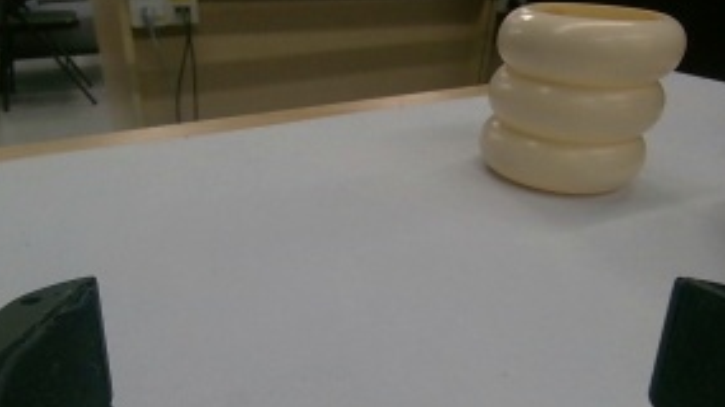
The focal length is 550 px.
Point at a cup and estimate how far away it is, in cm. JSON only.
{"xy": [581, 95], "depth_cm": 31.2}
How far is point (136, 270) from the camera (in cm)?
26.2
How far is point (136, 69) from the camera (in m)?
1.459
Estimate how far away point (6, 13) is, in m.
2.919
